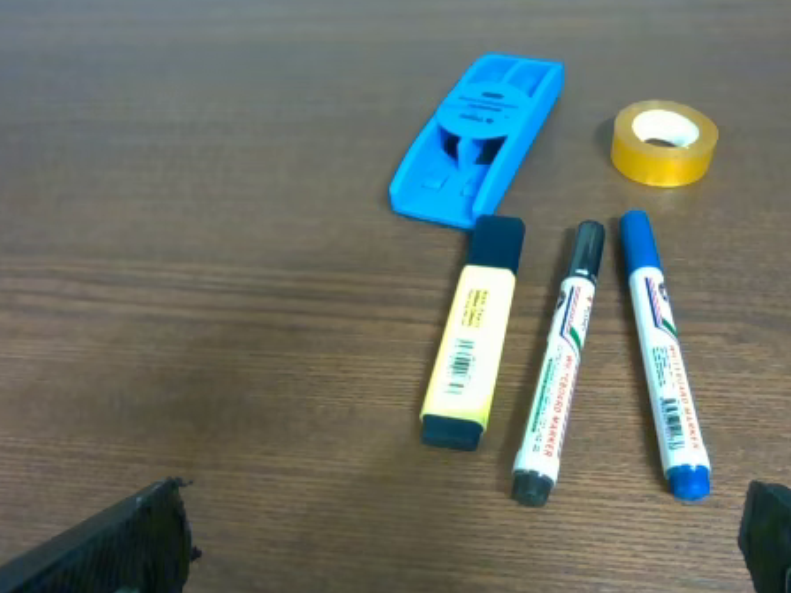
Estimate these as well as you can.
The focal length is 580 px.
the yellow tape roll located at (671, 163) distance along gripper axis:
9.3 inches
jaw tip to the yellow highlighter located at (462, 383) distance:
5.0 inches
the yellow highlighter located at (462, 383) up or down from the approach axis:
Down
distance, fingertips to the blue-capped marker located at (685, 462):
5.2 inches
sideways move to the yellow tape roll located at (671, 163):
Right: 4.1 inches
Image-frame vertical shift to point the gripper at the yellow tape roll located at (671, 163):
Up
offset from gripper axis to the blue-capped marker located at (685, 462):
Right: 2.9 inches / down: 2.5 inches
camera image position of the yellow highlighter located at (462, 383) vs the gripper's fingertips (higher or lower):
Higher
